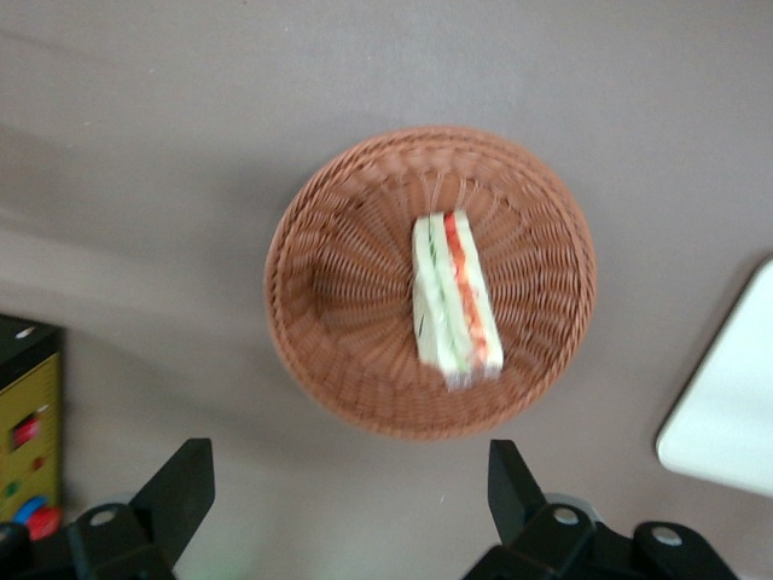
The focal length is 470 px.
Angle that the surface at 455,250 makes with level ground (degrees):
53
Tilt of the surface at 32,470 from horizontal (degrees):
89
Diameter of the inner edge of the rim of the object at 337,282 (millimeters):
273
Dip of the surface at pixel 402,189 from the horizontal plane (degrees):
2
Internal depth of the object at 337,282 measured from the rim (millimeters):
43
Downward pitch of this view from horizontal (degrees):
71
